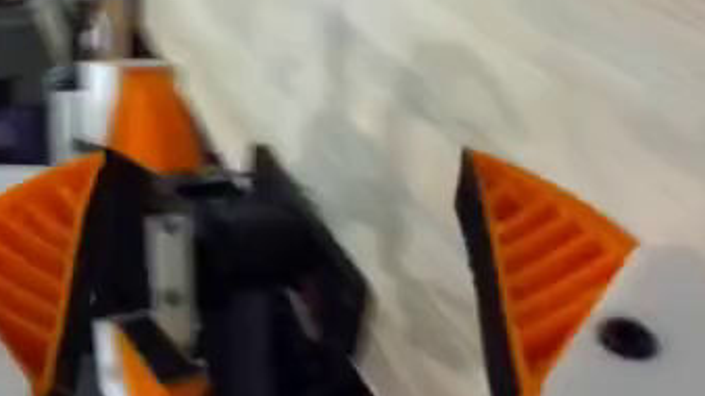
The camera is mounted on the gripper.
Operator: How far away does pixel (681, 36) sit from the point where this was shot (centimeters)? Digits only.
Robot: 28.1
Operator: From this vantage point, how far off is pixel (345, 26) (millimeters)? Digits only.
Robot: 494
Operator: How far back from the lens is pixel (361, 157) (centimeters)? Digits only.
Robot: 49.6
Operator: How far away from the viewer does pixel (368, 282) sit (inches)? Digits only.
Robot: 20.1
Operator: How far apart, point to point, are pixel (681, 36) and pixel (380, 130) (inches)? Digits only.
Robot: 8.4
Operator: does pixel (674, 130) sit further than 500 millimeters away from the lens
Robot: No.
